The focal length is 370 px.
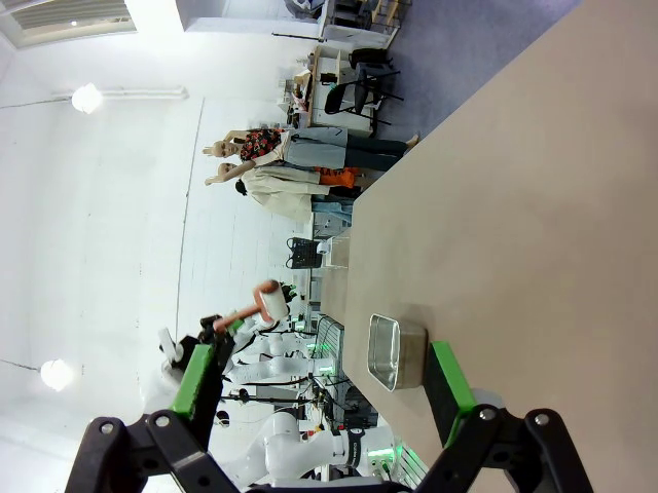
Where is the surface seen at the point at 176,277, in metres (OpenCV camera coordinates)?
(-1.682, 0.250, 3.830)

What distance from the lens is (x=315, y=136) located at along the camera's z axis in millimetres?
2920

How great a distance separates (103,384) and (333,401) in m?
2.98

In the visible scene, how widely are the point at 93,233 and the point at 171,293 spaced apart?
3.941 feet

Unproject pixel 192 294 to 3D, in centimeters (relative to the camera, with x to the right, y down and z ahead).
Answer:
(-149.5, 42.8, 385.0)

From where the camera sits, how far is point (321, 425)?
86.20 inches

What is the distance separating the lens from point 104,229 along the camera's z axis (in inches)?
146.32

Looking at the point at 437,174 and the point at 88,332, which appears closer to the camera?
the point at 437,174

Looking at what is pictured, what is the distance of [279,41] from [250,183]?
159.2 centimetres

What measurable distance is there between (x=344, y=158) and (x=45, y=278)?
3.67m

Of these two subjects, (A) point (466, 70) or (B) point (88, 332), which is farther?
(B) point (88, 332)

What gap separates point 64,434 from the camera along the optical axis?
3.26m

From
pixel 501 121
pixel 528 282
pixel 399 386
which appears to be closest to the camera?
pixel 528 282

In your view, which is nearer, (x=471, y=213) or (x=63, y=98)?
(x=471, y=213)

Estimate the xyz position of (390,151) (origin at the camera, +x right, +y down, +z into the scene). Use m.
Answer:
(0.501, -0.865, 3.004)

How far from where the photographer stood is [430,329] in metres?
0.61

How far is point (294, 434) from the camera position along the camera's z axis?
1.03 meters

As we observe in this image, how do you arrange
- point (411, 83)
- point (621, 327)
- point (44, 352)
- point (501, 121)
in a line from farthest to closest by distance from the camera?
point (44, 352) → point (411, 83) → point (501, 121) → point (621, 327)

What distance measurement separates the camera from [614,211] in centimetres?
25.5

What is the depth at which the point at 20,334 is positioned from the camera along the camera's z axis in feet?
10.75

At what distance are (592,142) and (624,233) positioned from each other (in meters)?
0.10

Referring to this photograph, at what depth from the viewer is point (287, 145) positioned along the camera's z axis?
288.9cm

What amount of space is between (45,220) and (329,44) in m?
3.90
